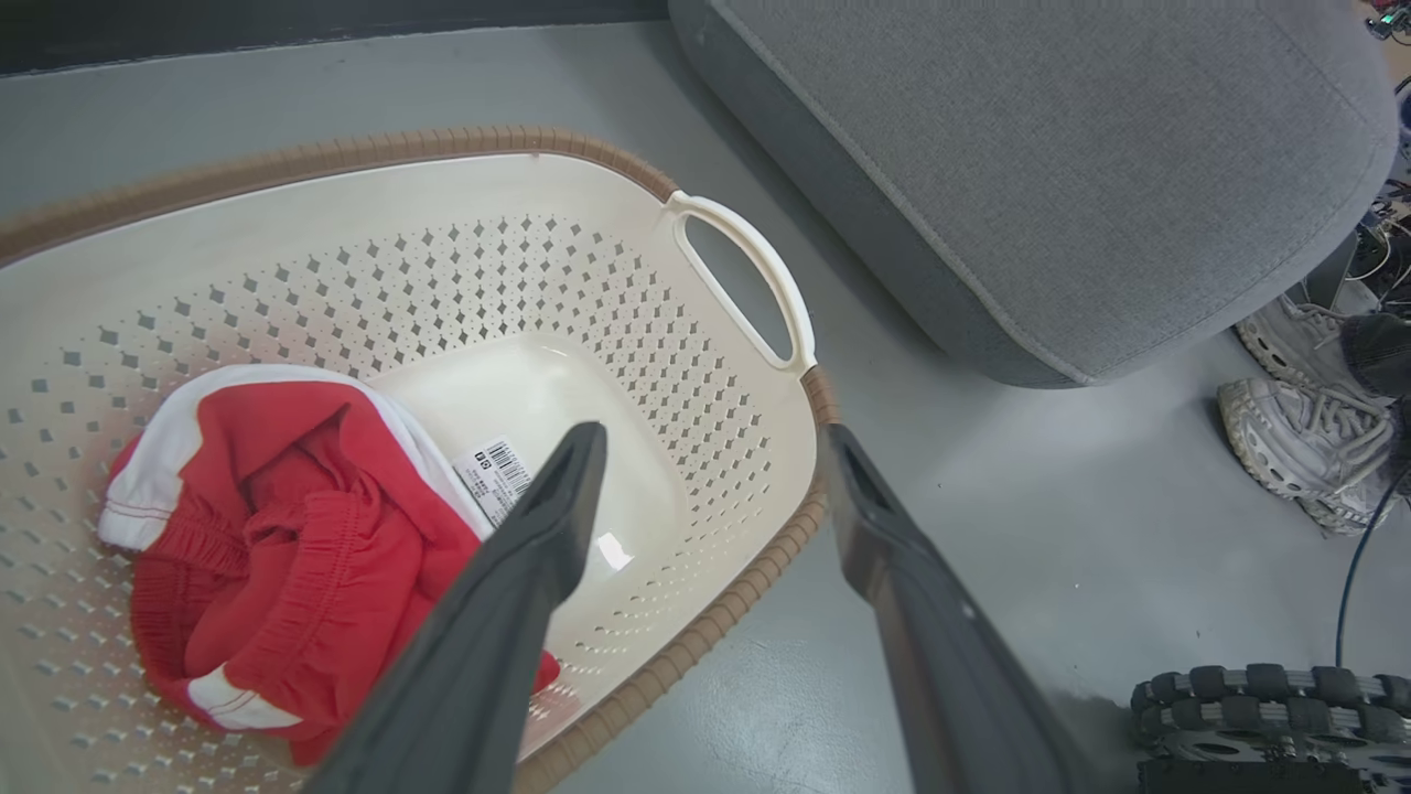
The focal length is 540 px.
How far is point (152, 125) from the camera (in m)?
0.31
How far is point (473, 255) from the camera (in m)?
0.28
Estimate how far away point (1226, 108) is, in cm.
27.0
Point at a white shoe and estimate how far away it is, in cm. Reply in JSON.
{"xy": [1281, 431], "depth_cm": 62.7}
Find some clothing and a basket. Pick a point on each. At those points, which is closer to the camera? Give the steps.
Clothing: pixel (295, 514), depth ≈ 19.9 cm
Basket: pixel (463, 266), depth ≈ 28.0 cm
Compare the depths: 19.9 < 28.0
Closer: clothing
